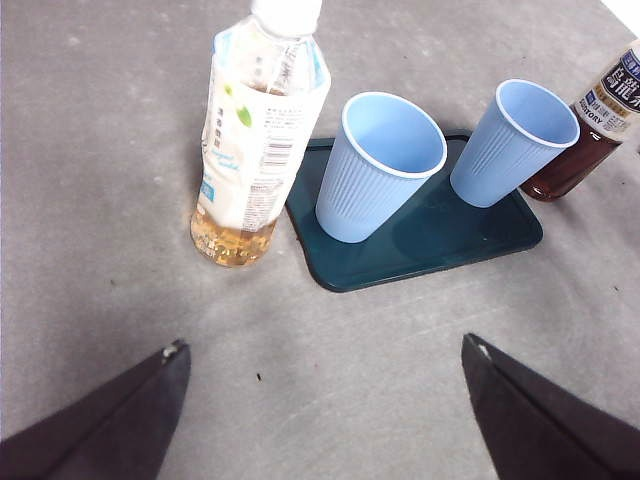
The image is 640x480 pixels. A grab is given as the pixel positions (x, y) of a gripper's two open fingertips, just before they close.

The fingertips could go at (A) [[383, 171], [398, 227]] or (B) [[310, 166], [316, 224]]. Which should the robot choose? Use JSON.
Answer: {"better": "A", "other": "misses"}

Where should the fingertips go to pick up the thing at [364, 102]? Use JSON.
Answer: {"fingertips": [[318, 141], [417, 209]]}

